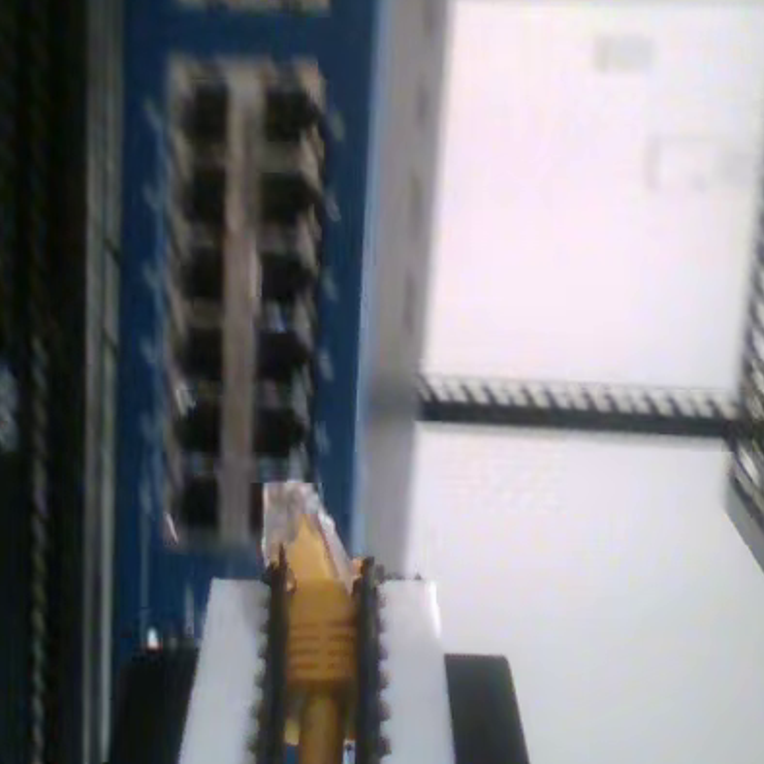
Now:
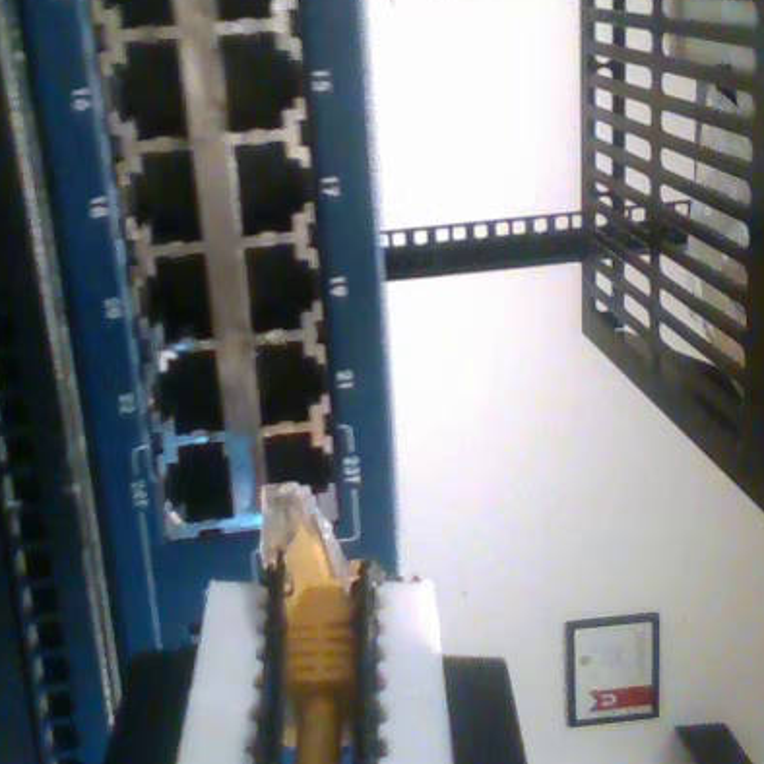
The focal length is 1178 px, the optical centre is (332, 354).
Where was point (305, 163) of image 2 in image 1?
[314, 273]
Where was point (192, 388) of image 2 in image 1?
[201, 427]
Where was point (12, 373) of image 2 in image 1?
[66, 385]
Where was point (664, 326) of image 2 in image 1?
out of view
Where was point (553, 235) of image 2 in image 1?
[741, 414]
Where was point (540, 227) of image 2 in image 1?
[729, 403]
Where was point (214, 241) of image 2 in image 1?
[233, 321]
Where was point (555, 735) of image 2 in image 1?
out of view
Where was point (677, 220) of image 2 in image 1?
out of view
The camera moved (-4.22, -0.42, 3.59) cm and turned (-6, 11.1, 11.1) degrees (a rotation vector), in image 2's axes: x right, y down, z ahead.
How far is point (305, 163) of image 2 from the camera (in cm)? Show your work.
In image 1: (314, 273)
Lens distortion: small
Corrected for the turn = (314, 273) rotated by (6, -11.1, -11.1) degrees = (53, 173)
Parallax in x = 53 − 305 = -252 px
Pixels from centre = 53 − 332 = -279 px
Depth = (focal length × move right − pixels from centre × move ahead) ÷ parallax = (1178 × (-4.22) − (-279) × 3.59) ÷ (-252) = (-4971.16 − (-1001.61)) ÷ (-252) = -3969.55 ÷ (-252) = 15.8 cm
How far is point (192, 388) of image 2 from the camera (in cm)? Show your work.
In image 1: (201, 427)
Lens distortion: small
Corrected for the turn = (201, 427) rotated by (6, -11.1, -11.1) degrees = (-31, 352)
Parallax in x = -31 − 192 = -223 px
Pixels from centre = -31 − 332 = -363 px
Depth = (focal length × move right − pixels from centre × move ahead) ÷ parallax = (1178 × (-4.22) − (-363) × 3.59) ÷ (-223) = (-4971.16 − (-1303.17)) ÷ (-223) = -3667.99 ÷ (-223) = 16.4 cm
